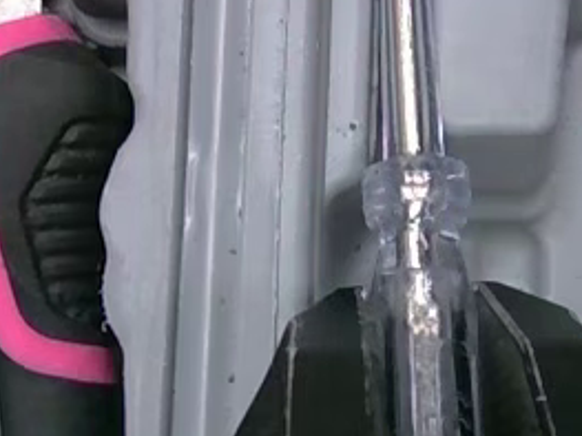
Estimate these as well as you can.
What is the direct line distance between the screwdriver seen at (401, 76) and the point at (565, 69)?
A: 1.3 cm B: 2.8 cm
B

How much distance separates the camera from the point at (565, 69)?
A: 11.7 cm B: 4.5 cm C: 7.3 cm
A

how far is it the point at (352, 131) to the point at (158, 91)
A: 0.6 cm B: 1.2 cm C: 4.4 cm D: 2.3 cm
D

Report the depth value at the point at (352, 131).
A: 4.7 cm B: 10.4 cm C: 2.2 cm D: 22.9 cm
B

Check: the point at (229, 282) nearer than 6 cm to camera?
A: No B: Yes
A

